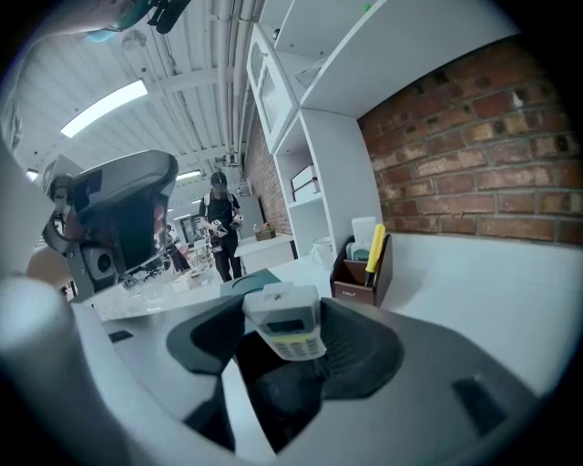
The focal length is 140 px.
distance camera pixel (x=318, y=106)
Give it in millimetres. About 305 mm
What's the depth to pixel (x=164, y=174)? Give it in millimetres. About 85 mm
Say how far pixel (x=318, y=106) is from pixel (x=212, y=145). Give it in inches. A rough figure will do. About 129 in
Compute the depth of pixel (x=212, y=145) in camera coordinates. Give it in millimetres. About 2602 mm
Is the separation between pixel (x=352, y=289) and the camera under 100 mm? Nope
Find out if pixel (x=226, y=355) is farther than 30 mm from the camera Yep
